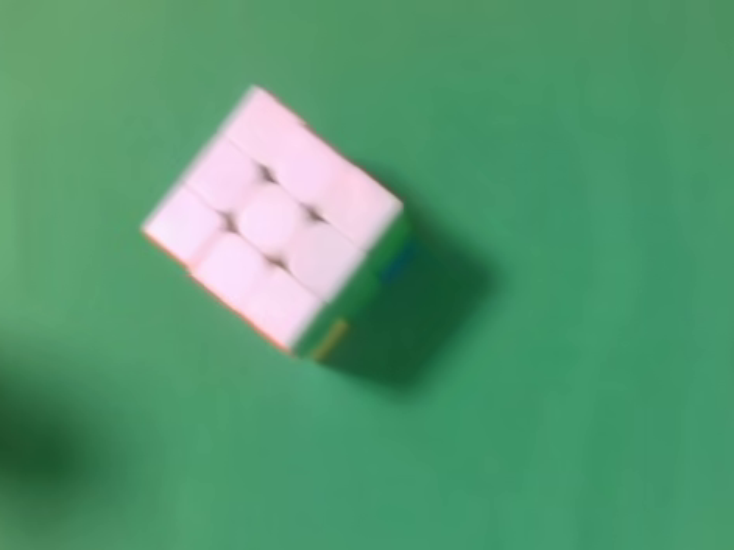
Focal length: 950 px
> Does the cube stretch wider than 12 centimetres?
no
